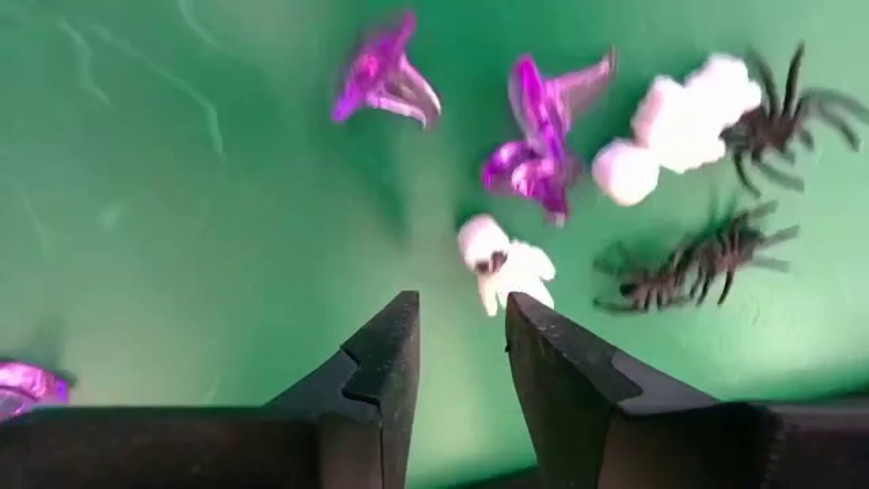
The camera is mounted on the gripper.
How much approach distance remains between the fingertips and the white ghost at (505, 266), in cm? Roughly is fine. Counting only the direction the gripper points, the white ghost at (505, 266) is ahead of the jaw tips by 1 centimetre.
